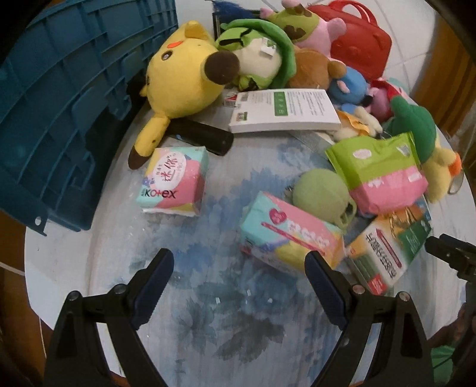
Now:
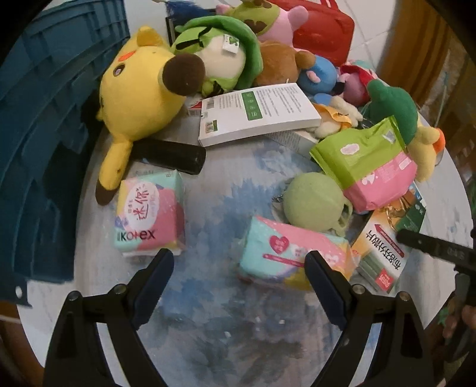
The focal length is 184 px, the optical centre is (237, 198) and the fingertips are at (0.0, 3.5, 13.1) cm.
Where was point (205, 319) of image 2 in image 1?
[201, 281]
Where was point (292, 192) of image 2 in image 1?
[302, 183]
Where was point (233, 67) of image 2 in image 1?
[268, 68]
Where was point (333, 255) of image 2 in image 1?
[325, 239]
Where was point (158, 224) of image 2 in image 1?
[180, 186]
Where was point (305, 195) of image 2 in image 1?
[313, 187]
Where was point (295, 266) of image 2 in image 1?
[288, 238]
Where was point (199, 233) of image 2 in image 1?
[214, 205]
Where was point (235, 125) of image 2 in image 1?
[263, 118]
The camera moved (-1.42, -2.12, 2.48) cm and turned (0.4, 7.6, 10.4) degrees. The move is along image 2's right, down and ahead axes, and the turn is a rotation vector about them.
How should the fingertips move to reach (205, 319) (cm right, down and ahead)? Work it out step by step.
Same point in image 1: (201, 281)
Lens distortion: too large to triangulate
Depth by eye ≈ 16.0 cm
Right of the camera ≈ -3.3 cm
Down from the camera ≈ 12.6 cm
From the fingertips = (right, down, depth) − fingertips = (-3.3, 12.6, 16.0) − (0.0, 3.5, 13.1) = (-3.3, 9.1, 2.9) cm
Between the fingers? no
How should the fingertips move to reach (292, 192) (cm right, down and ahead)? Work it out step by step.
Same point in image 1: (302, 183)
Lens distortion: too large to triangulate
Depth by eye ≈ 18.5 cm
Right of the camera ≈ 5.7 cm
Down from the camera ≈ -0.6 cm
From the fingertips = (right, down, depth) − fingertips = (5.7, -0.6, 18.5) − (0.0, 3.5, 13.1) = (5.7, -4.1, 5.4) cm
Between the fingers? no
